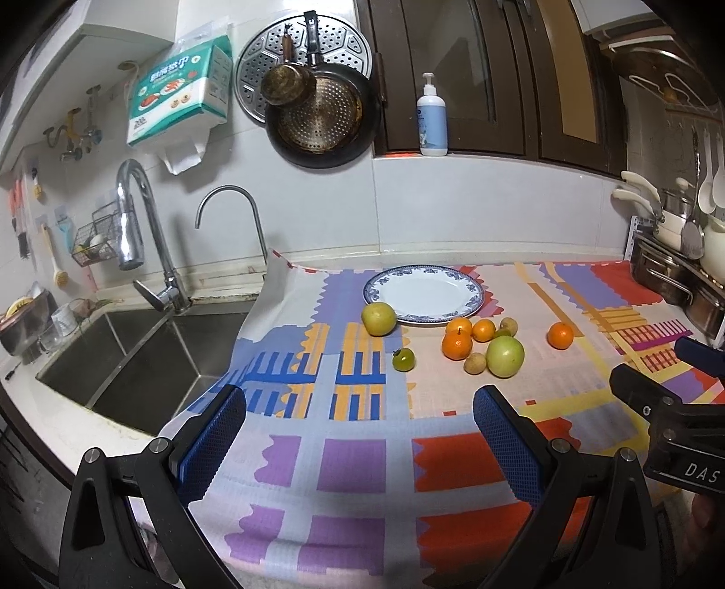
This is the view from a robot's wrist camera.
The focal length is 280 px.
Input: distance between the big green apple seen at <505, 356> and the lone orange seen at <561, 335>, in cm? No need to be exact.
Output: 12 centimeters
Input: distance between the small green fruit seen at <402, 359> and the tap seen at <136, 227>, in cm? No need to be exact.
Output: 46 centimeters
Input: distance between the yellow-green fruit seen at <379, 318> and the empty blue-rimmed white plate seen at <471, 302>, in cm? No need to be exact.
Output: 17 centimeters
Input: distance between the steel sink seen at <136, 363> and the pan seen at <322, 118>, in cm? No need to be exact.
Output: 62 centimeters
